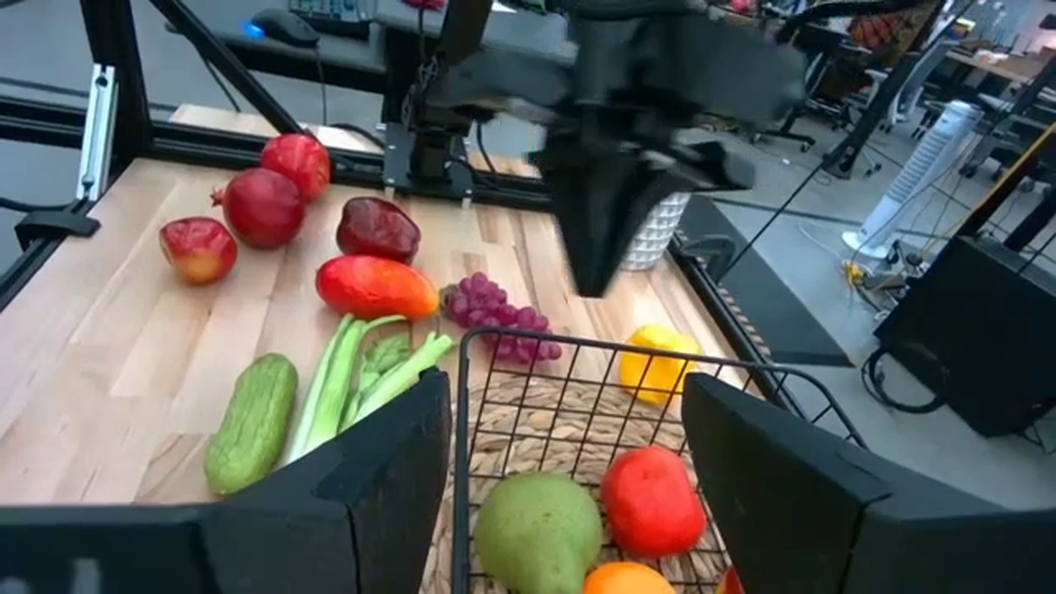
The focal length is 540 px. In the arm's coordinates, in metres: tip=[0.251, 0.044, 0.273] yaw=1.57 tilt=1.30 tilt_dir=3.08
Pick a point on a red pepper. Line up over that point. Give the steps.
Red pepper: at (657, 520)
Going straight down, the gripper lands: below the picture
Offset right in the picture ≈ 0.133 m
Offset up in the picture ≈ 0.123 m
Picture right, in the arm's axes = (cos(yaw), sin(yaw)) = (cos(1.57), sin(1.57)) = (0.001, 1.000)
Picture up, in the arm's axes = (-sin(yaw), cos(yaw)) = (-1.000, 0.001)
Move = offset right · picture right + offset up · picture up = 0.133 · (0.001, 1.000) + 0.123 · (-1.000, 0.001) = (-0.123, 0.133) m
Goal = tip + move = (0.251, 0.044) + (-0.123, 0.133) = (0.128, 0.177) m
Distance to move = √((-0.123)² + 0.133²) = 0.181 m
Lined up before moving (within 0.02 m)? 0.181 ≥ 0.02, so no
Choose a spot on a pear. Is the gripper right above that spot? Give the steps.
Pear: at (537, 533)
Going straight down, the gripper lands: below the picture
Offset right in the picture ≈ 0.045 m
Offset up in the picture ≈ 0.091 m
Picture right, in the arm's axes = (cos(yaw), sin(yaw)) = (cos(1.57), sin(1.57)) = (0.001, 1.000)
Picture up, in the arm's axes = (-sin(yaw), cos(yaw)) = (-1.000, 0.001)
Move = offset right · picture right + offset up · picture up = 0.045 · (0.001, 1.000) + 0.091 · (-1.000, 0.001) = (-0.091, 0.045) m
Goal = tip + move = (0.251, 0.044) + (-0.091, 0.045) = (0.160, 0.089) m
Distance to move = √((-0.091)² + 0.045²) = 0.102 m
Lined up (within 0.02 m)? 0.102 ≥ 0.02, so no
